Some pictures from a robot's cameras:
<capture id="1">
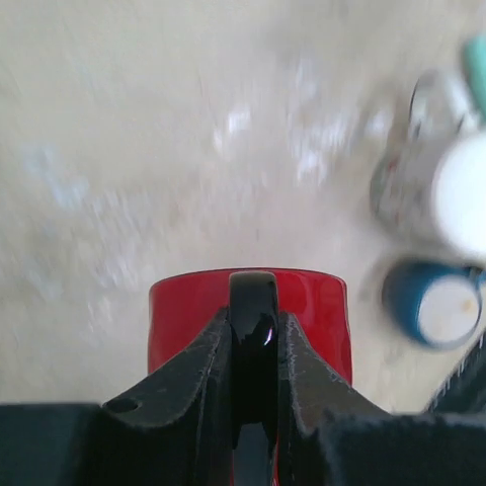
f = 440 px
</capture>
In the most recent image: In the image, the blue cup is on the right.
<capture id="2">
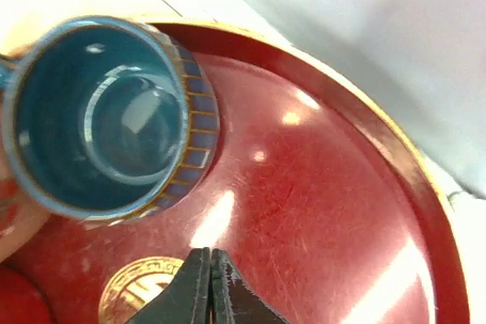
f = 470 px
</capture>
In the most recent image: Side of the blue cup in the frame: left.
